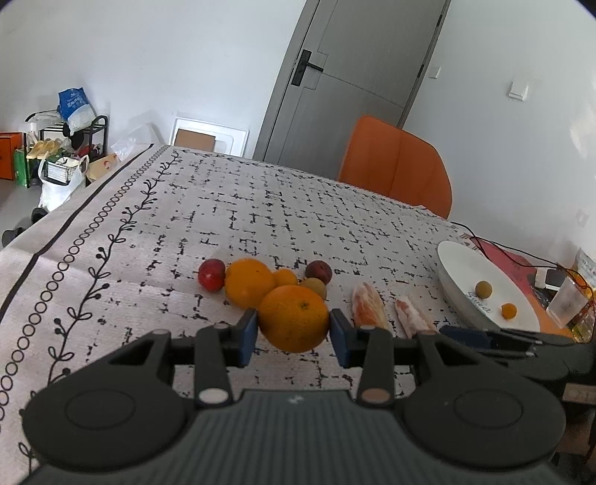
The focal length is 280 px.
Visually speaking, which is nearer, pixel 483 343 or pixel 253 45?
pixel 483 343

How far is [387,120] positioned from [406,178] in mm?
1032

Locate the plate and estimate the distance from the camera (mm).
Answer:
[458,261], 379 mm

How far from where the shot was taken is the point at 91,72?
3.675 ft

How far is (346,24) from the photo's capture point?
48.88 inches

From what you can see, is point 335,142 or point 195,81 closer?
point 195,81

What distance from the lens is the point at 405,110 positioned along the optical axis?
5.272ft

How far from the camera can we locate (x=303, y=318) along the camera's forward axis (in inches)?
5.23

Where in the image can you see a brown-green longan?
(314, 286)

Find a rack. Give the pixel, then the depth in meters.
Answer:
(104,129), 1.337 meters

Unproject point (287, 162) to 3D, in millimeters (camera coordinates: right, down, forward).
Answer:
(-53, -559, 1739)

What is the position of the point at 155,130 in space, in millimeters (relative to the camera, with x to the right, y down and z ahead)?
(-881, -748, 1466)

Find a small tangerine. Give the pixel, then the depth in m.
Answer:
(286,278), 0.227 m

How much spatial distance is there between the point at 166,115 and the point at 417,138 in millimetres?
1417

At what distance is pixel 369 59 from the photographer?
4.563ft

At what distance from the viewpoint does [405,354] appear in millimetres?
91

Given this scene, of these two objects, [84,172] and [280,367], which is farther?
[84,172]

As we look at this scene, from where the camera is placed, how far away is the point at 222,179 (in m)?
0.39

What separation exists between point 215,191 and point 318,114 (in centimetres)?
147.0

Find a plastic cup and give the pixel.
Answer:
(566, 304)

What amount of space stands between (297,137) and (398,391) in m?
1.68

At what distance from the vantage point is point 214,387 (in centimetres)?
6.3
